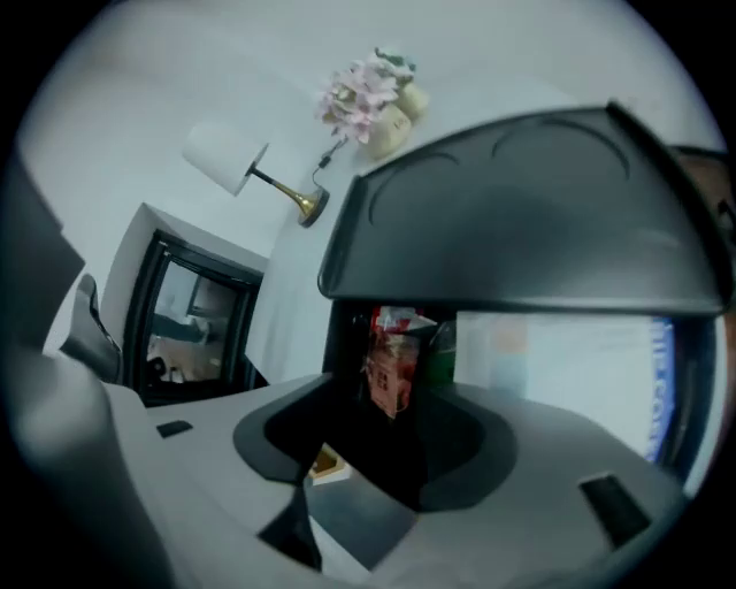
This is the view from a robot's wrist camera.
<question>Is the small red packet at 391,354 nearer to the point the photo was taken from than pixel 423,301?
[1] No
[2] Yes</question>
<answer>[1]</answer>
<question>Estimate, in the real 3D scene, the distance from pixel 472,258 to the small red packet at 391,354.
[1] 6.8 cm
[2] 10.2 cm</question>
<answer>[2]</answer>
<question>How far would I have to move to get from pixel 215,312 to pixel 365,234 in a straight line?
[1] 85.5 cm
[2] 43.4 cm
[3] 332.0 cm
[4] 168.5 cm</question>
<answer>[4]</answer>
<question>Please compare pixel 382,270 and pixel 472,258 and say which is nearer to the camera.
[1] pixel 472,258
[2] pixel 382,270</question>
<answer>[1]</answer>
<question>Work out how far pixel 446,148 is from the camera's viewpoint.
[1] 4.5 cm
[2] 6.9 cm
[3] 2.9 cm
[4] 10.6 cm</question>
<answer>[4]</answer>
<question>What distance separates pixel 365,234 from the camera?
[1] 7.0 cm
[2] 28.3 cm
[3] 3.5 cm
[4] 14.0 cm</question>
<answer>[4]</answer>
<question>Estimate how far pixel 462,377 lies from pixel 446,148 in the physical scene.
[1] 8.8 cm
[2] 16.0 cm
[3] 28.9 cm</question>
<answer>[2]</answer>
